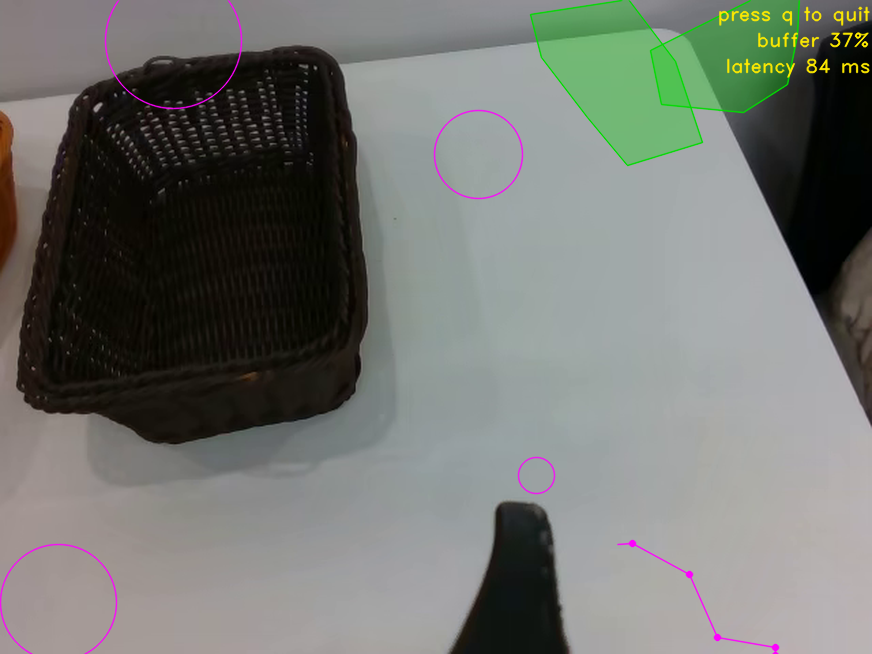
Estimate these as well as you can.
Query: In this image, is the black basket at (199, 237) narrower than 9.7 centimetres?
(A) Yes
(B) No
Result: B
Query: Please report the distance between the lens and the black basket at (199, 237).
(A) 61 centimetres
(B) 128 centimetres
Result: A
